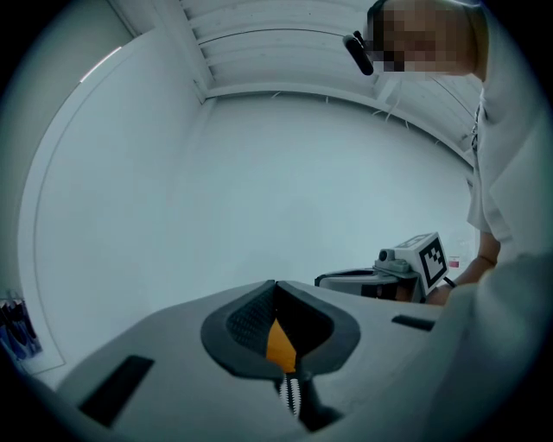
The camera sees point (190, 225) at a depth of 39 inches.
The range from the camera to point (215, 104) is 49 inches.
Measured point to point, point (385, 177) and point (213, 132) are 70 inches apart.
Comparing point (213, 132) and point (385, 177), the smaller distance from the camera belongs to point (385, 177).
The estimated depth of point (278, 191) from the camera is 39 inches.
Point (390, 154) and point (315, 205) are 42 inches apart.
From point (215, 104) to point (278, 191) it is 59 inches.
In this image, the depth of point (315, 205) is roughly 38 inches.
